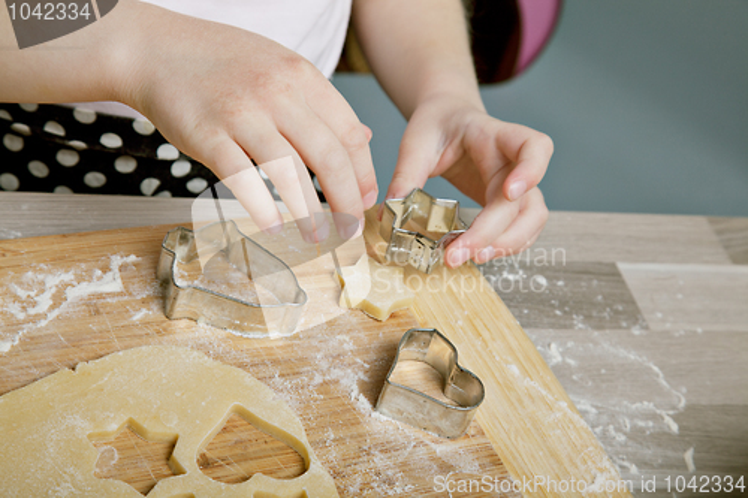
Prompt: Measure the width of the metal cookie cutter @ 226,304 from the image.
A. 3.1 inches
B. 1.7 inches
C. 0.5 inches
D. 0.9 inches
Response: B. 1.7 inches

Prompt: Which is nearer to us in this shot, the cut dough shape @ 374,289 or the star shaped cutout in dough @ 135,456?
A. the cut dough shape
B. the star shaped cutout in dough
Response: B. the star shaped cutout in dough

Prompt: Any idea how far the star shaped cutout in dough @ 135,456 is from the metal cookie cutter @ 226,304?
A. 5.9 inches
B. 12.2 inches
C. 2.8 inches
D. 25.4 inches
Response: C. 2.8 inches

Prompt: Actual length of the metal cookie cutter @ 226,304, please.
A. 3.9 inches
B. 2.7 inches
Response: B. 2.7 inches

